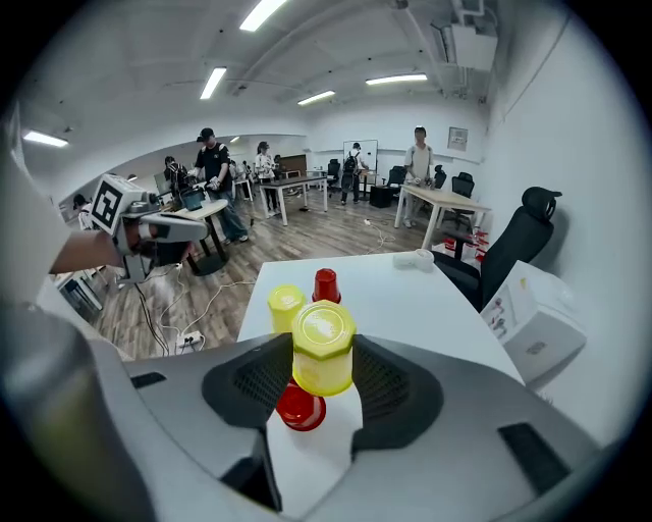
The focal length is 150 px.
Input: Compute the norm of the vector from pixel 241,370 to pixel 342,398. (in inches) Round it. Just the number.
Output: 9
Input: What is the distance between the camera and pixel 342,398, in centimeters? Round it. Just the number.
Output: 20
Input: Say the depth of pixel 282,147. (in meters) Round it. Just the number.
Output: 5.44
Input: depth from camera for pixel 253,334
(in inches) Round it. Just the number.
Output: 12
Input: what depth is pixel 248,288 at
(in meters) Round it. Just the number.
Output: 1.52
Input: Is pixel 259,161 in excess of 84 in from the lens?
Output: yes
